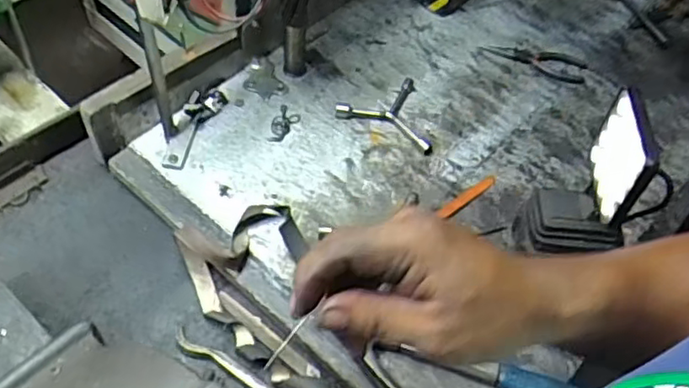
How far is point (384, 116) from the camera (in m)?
0.864
